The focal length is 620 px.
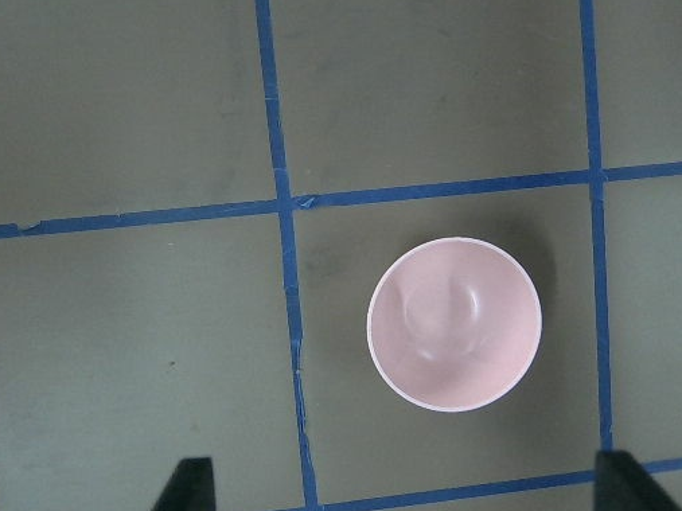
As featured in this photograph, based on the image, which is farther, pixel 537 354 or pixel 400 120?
pixel 537 354

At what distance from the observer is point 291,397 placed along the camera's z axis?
0.472m

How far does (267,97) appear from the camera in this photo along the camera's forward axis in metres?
0.442

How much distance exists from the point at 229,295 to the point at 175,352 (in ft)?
0.191

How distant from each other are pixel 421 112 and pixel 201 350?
0.778 feet

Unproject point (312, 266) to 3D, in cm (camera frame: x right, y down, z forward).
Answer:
(-2.1, 0.8, 46.0)

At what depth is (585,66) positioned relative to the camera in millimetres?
453

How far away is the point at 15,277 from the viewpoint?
17.59 inches

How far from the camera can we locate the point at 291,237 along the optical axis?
456 millimetres

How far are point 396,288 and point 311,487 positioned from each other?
16.7 cm

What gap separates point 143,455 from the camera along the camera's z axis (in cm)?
47.0

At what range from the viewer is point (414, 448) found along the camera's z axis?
48.4 cm

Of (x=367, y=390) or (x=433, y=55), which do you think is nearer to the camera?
(x=433, y=55)

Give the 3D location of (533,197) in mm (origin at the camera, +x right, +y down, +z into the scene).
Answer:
(144, -44, 464)

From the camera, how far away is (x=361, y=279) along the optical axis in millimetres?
464

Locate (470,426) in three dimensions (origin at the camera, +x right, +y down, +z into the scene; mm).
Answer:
(100, 133, 485)

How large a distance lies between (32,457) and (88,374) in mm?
75

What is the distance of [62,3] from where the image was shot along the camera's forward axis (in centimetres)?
42.5

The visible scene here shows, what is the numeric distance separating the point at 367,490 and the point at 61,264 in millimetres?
284

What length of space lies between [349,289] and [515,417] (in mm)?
166

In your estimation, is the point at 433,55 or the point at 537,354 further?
the point at 537,354
